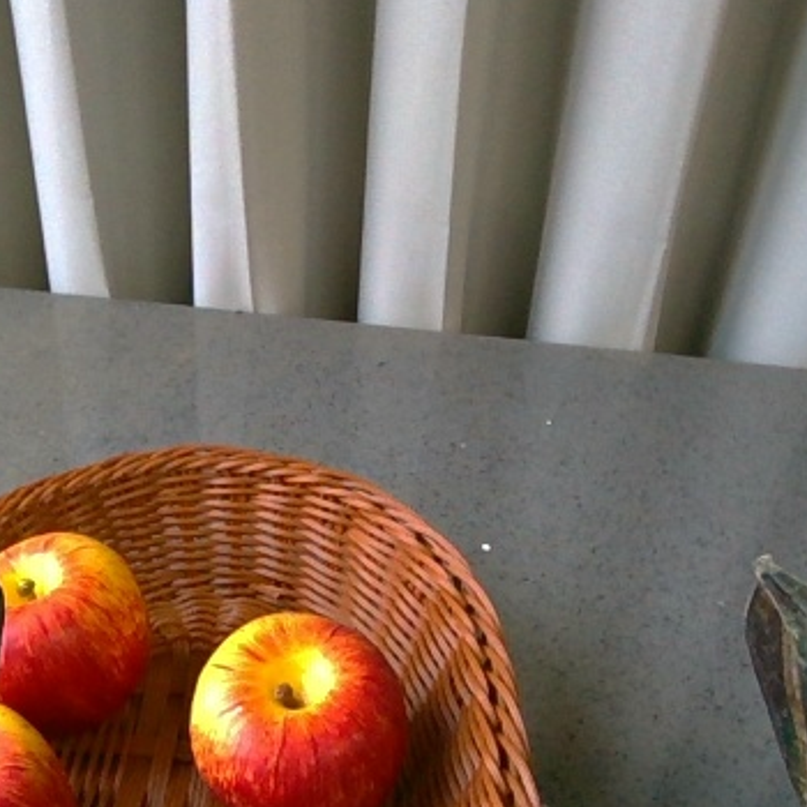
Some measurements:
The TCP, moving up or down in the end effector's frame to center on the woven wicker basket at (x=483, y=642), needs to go 16.6 centimetres down.
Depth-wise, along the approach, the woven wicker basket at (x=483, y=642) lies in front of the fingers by 15.9 centimetres.
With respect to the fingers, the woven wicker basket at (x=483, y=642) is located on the right.
